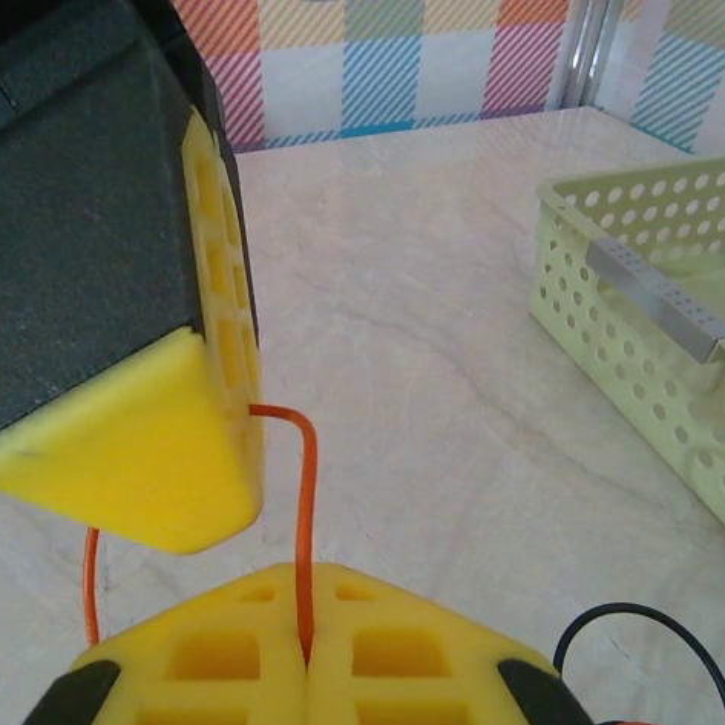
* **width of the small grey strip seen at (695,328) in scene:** 1.6 cm.
